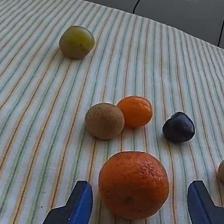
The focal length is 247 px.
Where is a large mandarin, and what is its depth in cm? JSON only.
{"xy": [133, 190], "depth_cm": 11.8}
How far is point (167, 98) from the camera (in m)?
0.230
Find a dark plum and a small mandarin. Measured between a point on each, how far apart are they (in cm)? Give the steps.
Dark plum: at (178, 128), depth ≈ 18.4 cm
Small mandarin: at (135, 111), depth ≈ 18.2 cm
Difference across the image ≈ 3.4 cm
Depth difference = 18.4 - 18.2 = 0.2 cm
Straight-line distance = √(difference across the image² + depth difference²) = √(3.4² + 0.2²) = 3.4 cm
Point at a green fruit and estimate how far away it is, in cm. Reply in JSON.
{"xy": [76, 41], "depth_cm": 21.4}
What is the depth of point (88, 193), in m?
0.108
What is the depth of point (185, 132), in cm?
18.5
